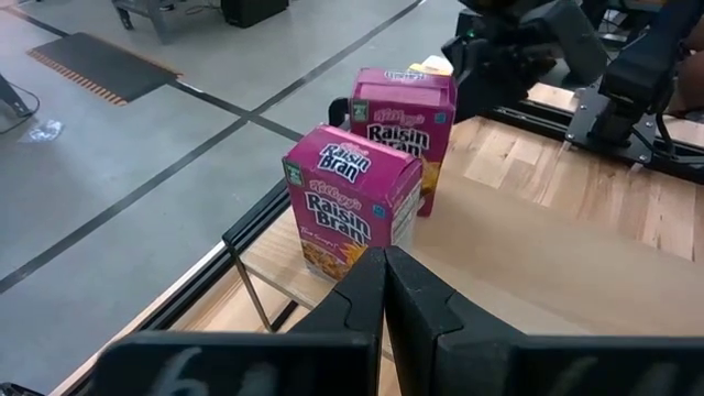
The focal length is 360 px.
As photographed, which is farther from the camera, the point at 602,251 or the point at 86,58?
the point at 86,58

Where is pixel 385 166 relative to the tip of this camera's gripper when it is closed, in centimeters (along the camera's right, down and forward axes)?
(0.7, -3.8, 8.1)

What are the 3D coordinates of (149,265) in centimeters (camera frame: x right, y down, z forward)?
(-88.1, 27.6, 151.9)

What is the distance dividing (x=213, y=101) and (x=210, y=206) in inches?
40.54

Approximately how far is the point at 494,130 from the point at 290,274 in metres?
0.525

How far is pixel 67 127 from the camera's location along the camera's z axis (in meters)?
2.260

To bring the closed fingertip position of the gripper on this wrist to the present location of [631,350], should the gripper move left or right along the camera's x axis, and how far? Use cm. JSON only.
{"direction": "right", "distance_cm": 1.8}

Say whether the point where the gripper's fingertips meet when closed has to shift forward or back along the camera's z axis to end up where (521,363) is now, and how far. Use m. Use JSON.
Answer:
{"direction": "back", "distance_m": 0.073}

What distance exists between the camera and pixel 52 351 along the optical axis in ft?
4.173

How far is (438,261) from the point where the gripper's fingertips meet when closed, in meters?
0.203

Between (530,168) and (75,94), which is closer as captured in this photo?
(530,168)

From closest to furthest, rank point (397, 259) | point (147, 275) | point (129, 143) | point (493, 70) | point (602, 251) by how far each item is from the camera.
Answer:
1. point (397, 259)
2. point (493, 70)
3. point (602, 251)
4. point (147, 275)
5. point (129, 143)

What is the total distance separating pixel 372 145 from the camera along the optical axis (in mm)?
203

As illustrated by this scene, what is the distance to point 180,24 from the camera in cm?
340.6

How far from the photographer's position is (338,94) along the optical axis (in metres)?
2.501

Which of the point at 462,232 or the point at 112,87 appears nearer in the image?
the point at 462,232

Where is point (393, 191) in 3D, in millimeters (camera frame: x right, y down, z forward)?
(20, -5, 183)

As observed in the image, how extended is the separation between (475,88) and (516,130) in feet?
1.412

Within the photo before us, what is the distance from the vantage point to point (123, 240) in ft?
5.321

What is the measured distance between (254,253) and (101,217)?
1.823m

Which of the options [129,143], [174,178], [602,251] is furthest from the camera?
[129,143]

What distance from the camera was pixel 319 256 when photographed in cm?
26.8

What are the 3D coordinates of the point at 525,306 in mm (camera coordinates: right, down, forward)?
(131, 80, 270)

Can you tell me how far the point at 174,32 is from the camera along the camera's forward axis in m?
3.287

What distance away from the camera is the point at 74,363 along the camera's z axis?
1.237 m

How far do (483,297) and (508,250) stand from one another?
0.054 meters

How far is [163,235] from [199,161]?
1.782ft
